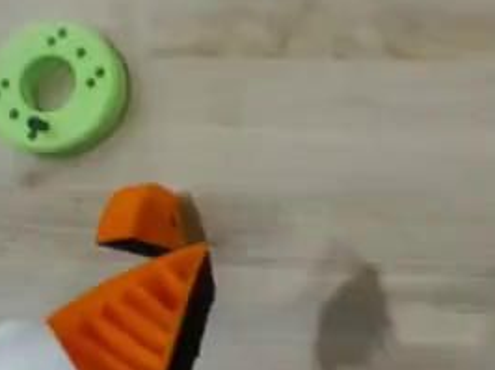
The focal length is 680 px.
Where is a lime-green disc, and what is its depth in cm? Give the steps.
Position in the image: (49, 47)
Endpoints: (55, 23), (55, 153)
Apparent size = 153 − 23 = 130 px
Actual size ≈ 8.5 cm
Depth = focal length × actual size / apparent size = 680 × 8.5 / 130 = 44.5 cm
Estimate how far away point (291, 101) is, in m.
0.434
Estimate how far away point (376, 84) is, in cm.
43.1
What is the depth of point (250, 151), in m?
0.432
